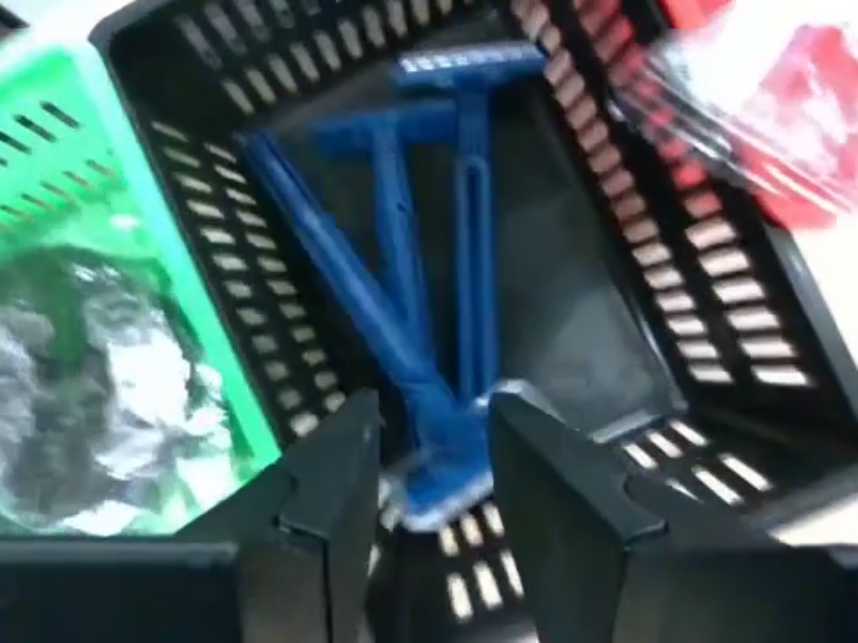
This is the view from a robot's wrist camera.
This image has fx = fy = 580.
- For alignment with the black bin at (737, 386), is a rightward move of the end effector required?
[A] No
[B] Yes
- [B] Yes
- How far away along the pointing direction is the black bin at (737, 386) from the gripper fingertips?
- 28 millimeters
